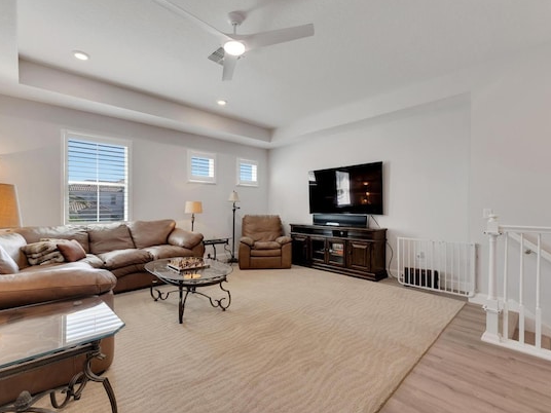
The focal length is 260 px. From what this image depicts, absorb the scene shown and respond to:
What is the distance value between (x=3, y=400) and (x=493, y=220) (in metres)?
3.74

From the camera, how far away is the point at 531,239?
282 centimetres

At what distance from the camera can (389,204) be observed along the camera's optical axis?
4670 millimetres

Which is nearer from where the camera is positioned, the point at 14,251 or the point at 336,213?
the point at 14,251

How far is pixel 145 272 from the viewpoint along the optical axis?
12.3ft

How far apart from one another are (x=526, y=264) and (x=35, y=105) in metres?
6.66

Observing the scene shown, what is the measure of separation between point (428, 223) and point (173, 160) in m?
4.69

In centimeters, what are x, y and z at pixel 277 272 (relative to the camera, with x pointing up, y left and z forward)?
(-121, -2, 481)

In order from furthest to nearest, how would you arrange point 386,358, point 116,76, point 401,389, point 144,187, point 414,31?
point 144,187 > point 116,76 > point 414,31 > point 386,358 > point 401,389

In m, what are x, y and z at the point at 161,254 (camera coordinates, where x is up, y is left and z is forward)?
(-0.72, 1.70, 3.92)

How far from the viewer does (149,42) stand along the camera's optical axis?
284cm

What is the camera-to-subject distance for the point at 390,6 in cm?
234

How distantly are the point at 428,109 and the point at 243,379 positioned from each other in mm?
4323

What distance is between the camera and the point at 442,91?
3.57 meters

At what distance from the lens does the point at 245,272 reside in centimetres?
480

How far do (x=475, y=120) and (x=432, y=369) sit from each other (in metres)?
2.99

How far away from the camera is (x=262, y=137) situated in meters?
5.94

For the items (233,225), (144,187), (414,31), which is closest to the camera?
(414,31)

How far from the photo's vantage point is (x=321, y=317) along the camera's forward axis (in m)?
2.86

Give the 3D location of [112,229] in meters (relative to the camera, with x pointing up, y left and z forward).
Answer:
(-0.37, 2.57, 4.13)

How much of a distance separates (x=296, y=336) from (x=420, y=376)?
1006mm

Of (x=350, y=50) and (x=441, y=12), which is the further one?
(x=350, y=50)
